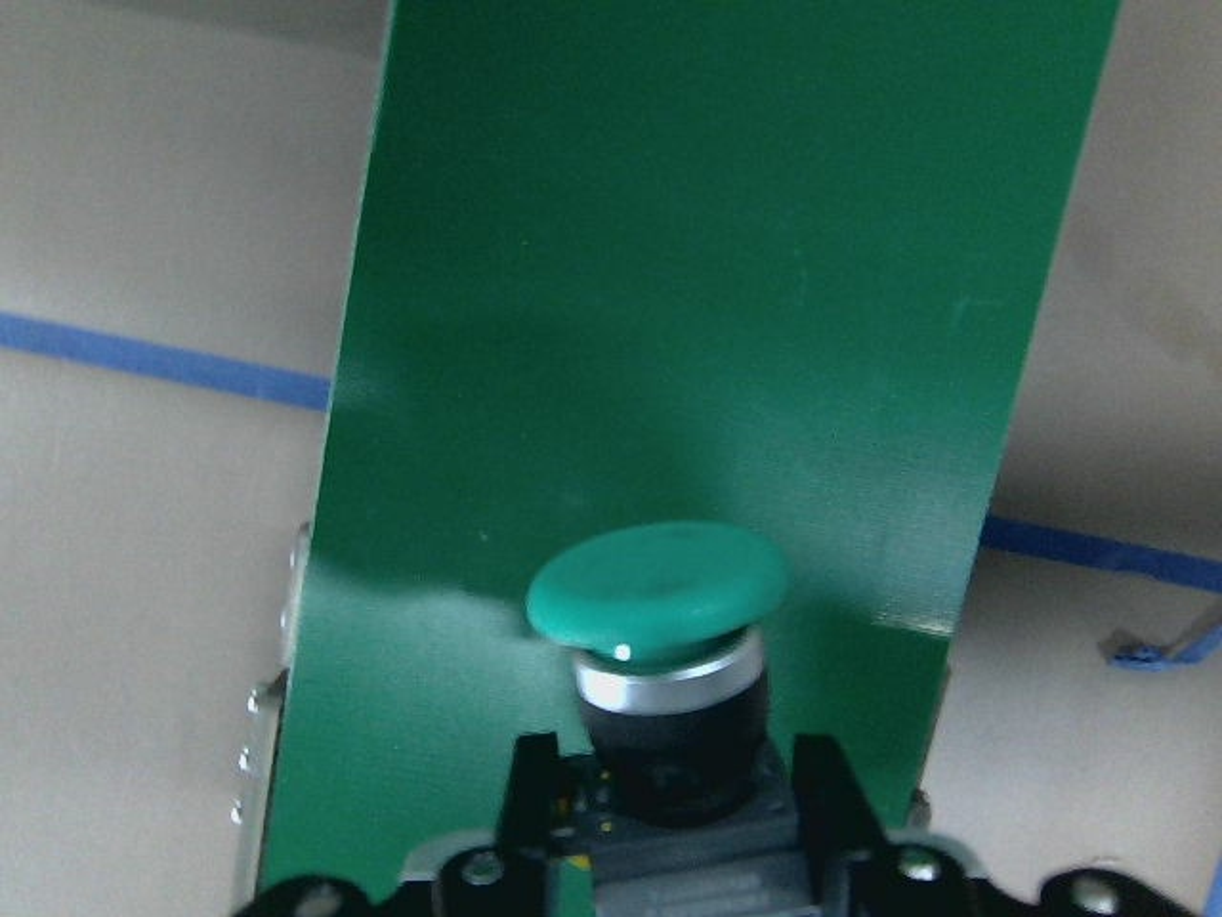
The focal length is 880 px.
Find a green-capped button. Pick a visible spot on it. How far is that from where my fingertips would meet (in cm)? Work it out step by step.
Where the fingertips would meet: pixel (684, 779), depth ≈ 16.0 cm
Green-capped button: pixel (646, 593), depth ≈ 14.4 cm
Ahead = object depth - fingertip depth = 14.4 - 16.0 = -1.6 cm
Right of the fingertips ≈ -0.7 cm
Down from the fingertips ≈ -3.6 cm
Distance = sqrt(ahead^2 + right^2 + down^2) = sqrt((-1.6)^2 + (-0.7)^2 + (-3.6)^2) = 4.0 cm
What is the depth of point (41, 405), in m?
0.26
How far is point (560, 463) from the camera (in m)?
0.18
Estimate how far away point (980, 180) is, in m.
0.18
